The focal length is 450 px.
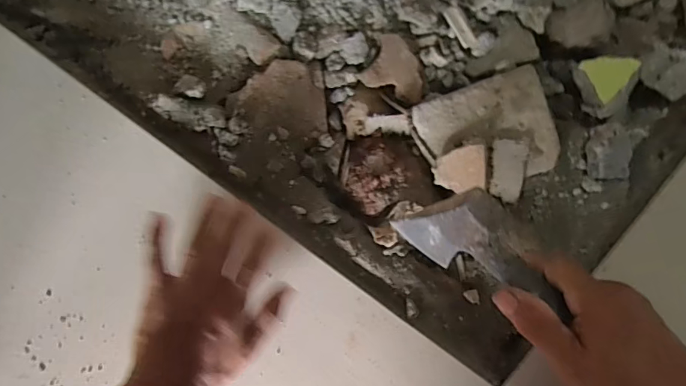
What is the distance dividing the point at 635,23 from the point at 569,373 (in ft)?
1.090

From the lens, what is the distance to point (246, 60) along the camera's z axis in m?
0.427

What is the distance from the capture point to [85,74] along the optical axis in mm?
411

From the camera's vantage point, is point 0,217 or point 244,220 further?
point 0,217

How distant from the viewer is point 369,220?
0.431 m

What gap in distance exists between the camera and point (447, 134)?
417mm

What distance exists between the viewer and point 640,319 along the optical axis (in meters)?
0.265

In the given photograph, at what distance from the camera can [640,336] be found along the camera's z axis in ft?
0.856

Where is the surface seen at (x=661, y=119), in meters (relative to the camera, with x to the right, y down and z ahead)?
(0.296, -0.068, 0.420)

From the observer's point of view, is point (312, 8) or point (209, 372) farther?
point (312, 8)

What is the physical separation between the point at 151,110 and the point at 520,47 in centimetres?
34.6

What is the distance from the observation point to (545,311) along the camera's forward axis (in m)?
0.278

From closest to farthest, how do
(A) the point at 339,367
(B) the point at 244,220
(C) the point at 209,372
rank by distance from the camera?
1. (C) the point at 209,372
2. (B) the point at 244,220
3. (A) the point at 339,367

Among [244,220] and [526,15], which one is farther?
[526,15]

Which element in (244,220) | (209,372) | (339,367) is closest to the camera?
(209,372)

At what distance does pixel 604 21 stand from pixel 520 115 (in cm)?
11.6

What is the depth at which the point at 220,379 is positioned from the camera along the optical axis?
0.339 m

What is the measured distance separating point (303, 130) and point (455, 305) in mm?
215

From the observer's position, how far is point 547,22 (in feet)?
1.366

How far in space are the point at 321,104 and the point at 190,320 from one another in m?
0.219

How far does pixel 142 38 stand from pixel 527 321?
0.406m

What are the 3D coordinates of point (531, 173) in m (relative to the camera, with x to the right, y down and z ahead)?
(0.175, -0.018, 0.419)

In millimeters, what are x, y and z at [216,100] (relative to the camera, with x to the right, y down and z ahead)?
(-117, -85, 417)
